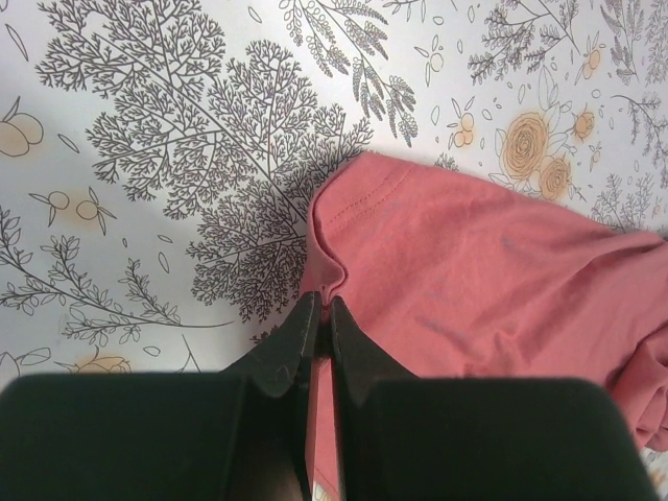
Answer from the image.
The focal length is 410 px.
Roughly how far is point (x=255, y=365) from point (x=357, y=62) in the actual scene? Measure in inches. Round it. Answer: I'd say 6 in.
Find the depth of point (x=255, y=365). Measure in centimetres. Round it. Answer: I'd say 8 cm.
